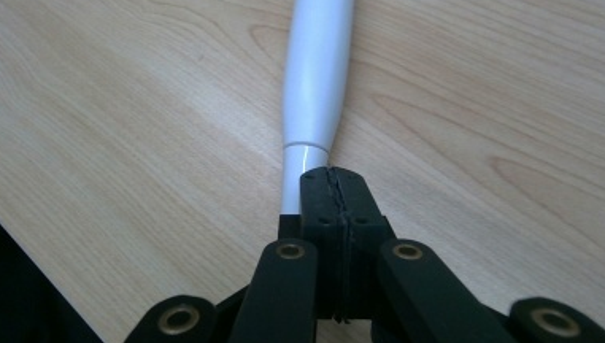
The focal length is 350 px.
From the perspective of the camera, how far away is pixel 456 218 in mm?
119

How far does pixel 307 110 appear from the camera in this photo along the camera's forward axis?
0.423 ft

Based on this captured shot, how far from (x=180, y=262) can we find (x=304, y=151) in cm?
6.1

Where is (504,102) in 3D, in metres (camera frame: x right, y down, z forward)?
(0.077, -0.026, 0.131)

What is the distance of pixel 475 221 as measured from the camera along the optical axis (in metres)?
0.118

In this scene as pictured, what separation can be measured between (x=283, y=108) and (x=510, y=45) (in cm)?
9.5

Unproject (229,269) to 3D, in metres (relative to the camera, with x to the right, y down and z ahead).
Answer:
(-0.026, 0.035, 0.124)

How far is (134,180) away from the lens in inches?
5.58

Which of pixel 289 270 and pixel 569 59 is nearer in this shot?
pixel 289 270

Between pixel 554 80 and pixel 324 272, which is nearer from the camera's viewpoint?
pixel 324 272

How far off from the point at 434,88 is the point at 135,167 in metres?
0.127

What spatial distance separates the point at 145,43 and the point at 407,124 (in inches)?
5.12

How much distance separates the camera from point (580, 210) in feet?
0.375

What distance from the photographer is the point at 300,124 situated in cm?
12.9

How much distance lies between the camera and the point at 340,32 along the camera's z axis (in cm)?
13.6

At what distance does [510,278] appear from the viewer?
0.361ft

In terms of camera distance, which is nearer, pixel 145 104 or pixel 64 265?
pixel 64 265
